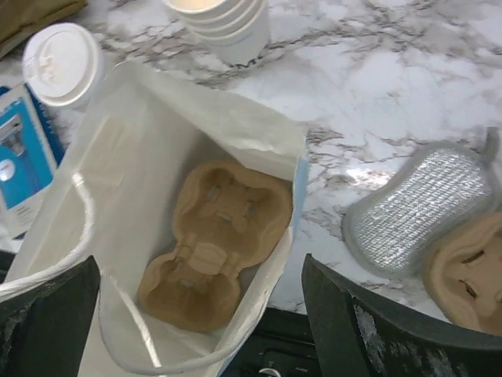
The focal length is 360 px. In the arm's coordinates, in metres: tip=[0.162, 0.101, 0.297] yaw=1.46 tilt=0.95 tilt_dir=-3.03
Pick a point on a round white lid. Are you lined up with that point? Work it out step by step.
Round white lid: at (61, 54)
Going straight down, the gripper lands at: (269, 251)
Error right in the picture ≈ -0.206 m
Error up in the picture ≈ 0.206 m
Picture right, in the arm's axes = (cos(yaw), sin(yaw)) = (cos(1.46), sin(1.46)) = (0.111, 0.994)
Picture up, in the arm's axes = (-sin(yaw), cos(yaw)) = (-0.994, 0.111)
Move = error right * picture right + error up * picture up = -0.206 * (0.111, 0.994) + 0.206 * (-0.994, 0.111) = (-0.228, -0.182) m
New position = tip + move = (0.162, 0.101) + (-0.228, -0.182) = (-0.066, -0.081) m
Length of the move = sqrt((-0.228)^2 + (-0.182)^2) = 0.292 m
Lined up (within 0.02 m)? 0.292 >= 0.02, so no
